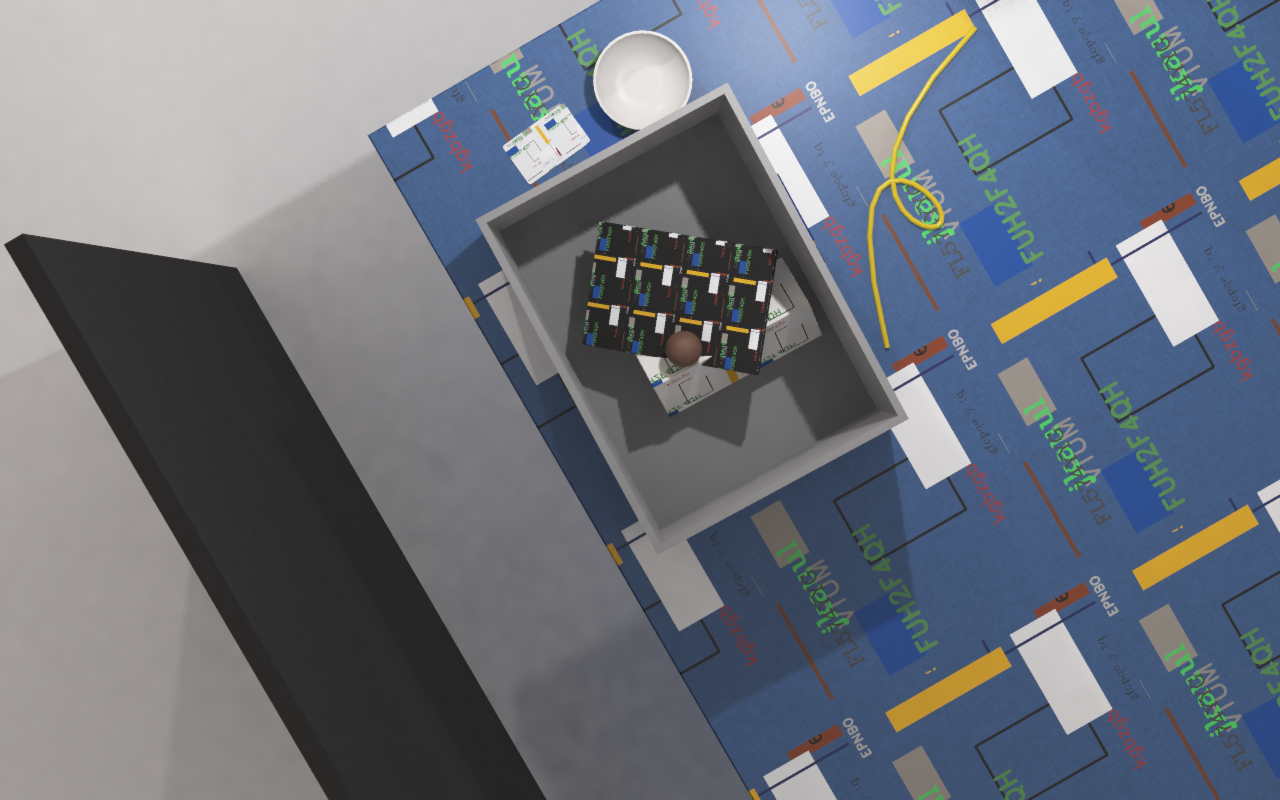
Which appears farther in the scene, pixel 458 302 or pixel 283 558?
pixel 458 302

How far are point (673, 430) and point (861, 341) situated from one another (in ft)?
1.012

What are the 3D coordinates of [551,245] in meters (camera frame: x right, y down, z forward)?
(-0.101, -0.176, 2.709)

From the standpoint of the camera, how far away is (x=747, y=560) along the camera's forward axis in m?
2.722

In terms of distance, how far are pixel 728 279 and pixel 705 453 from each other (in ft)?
0.739

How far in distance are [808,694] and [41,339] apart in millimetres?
1263

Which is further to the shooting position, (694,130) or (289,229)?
(289,229)

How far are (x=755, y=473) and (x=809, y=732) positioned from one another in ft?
0.997

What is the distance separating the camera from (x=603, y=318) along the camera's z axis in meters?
2.643

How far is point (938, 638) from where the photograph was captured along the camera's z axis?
2725 millimetres

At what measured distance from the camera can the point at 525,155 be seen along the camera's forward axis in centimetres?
270.8

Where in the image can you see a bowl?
[642, 78]

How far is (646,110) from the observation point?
270.3 centimetres

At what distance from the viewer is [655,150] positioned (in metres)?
2.706

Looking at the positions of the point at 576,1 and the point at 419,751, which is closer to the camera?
the point at 419,751

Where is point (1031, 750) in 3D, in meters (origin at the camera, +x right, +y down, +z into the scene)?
(0.449, 0.402, 2.729)

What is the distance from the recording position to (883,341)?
106.74 inches

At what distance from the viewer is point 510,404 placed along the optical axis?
10.918 ft
